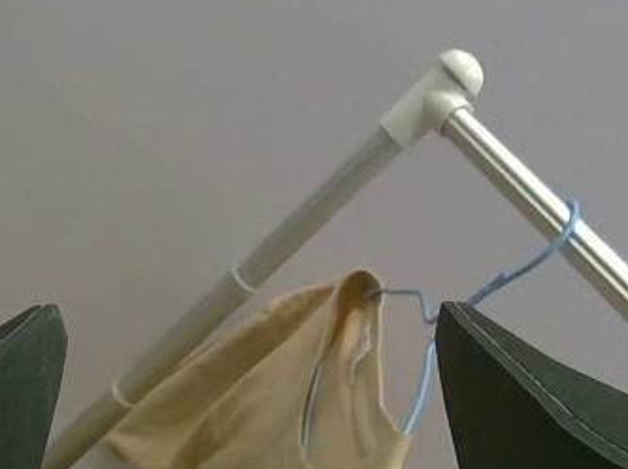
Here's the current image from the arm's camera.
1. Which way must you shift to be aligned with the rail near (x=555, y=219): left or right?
right
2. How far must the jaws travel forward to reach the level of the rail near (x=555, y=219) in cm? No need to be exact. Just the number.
16
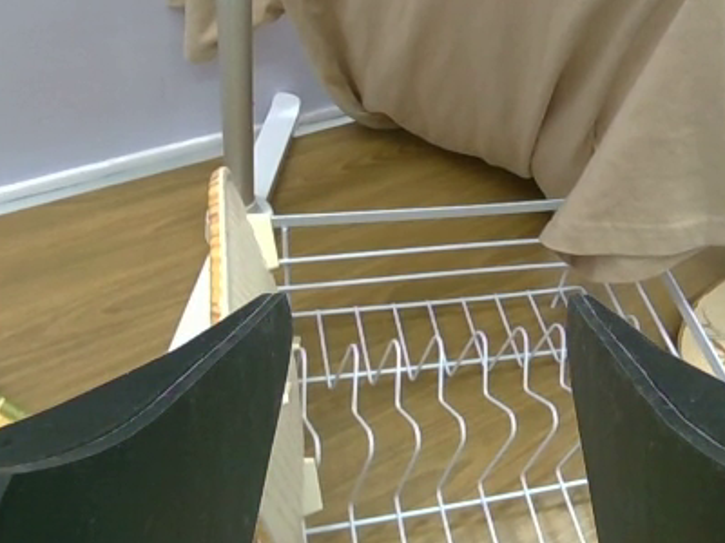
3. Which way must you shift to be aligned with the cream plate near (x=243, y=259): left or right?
left
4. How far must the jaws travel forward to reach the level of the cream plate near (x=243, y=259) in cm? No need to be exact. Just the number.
14
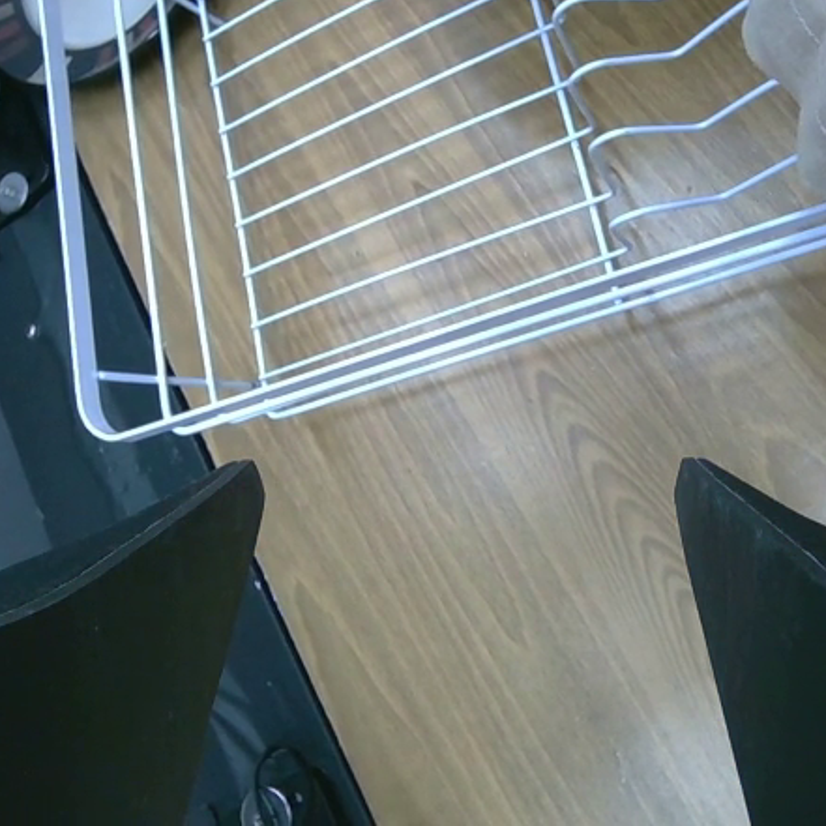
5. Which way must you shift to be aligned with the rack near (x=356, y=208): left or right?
left
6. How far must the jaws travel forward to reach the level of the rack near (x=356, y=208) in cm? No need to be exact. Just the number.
25
